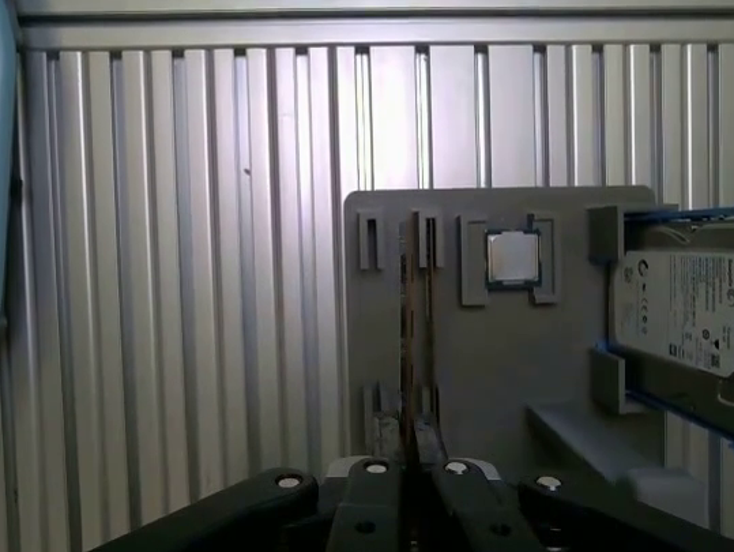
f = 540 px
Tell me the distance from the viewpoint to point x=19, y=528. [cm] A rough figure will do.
approx. 35 cm
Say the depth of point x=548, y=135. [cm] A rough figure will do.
approx. 35 cm
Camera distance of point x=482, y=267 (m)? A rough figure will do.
approx. 0.34 m
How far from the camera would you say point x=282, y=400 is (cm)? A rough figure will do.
approx. 36 cm
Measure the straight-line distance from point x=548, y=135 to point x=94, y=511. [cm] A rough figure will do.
approx. 39 cm
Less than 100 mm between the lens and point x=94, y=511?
no
